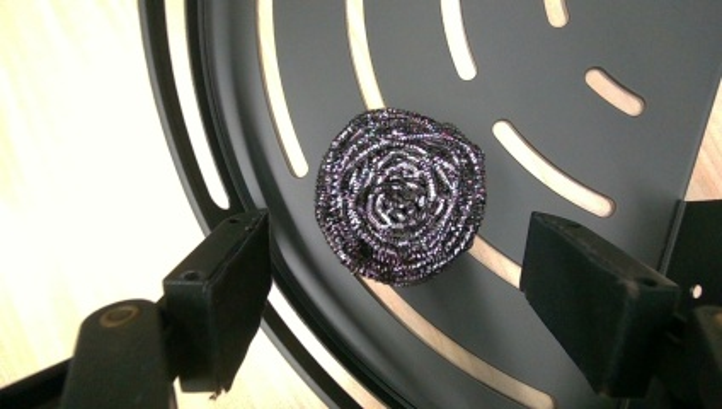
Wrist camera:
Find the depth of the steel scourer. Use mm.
Looks like 115 mm.
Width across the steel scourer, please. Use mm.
54 mm
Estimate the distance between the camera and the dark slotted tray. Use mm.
Somewhere near 145 mm.
